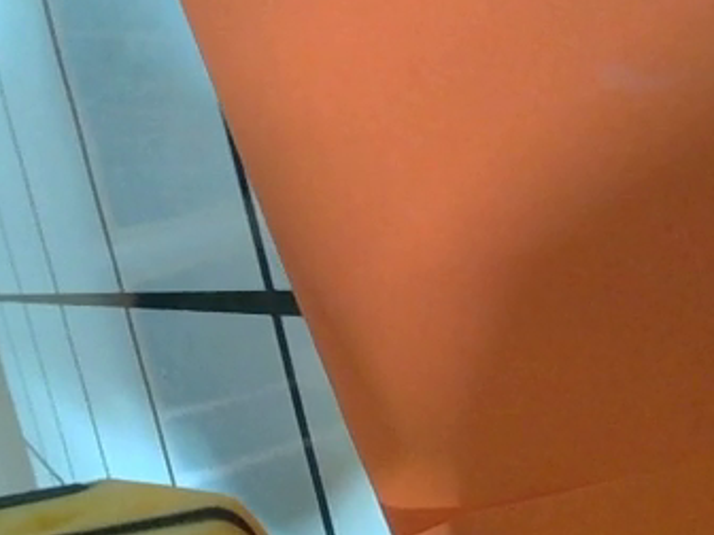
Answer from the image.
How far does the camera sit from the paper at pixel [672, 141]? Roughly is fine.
0.06 metres.

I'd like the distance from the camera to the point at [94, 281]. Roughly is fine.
0.25 metres.

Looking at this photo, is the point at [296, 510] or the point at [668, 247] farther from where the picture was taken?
The point at [296, 510].

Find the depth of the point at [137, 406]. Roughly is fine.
0.24 metres.

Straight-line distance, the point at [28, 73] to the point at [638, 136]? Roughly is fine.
0.23 metres.

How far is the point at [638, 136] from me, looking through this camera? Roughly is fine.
0.06 metres.

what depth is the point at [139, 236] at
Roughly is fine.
0.19 metres.

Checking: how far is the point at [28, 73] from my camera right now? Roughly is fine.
0.25 metres.

